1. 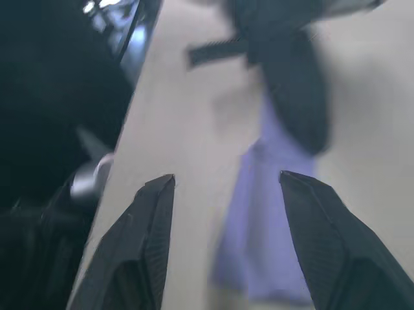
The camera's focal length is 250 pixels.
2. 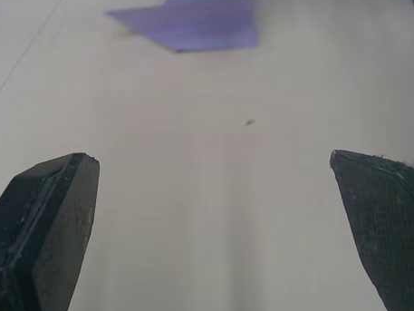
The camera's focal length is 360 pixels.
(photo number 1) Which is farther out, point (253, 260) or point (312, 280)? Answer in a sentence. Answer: Of point (253, 260) and point (312, 280), the one farther from the camera is point (253, 260).
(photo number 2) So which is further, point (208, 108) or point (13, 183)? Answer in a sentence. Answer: Of point (208, 108) and point (13, 183), the more distant from the viewpoint is point (208, 108).
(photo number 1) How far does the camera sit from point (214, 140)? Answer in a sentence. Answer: The camera sees point (214, 140) at a depth of 0.167 metres.
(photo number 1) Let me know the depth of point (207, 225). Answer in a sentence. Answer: In camera coordinates, point (207, 225) has a depth of 0.136 metres.
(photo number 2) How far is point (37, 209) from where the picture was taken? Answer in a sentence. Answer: The distance between the camera and point (37, 209) comes out to 0.064 metres.
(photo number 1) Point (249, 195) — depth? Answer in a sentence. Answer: Looking through the camera, point (249, 195) is about 0.140 metres away.
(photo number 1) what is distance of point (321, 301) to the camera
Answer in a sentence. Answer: From the look of it, point (321, 301) is 0.069 metres from the camera.
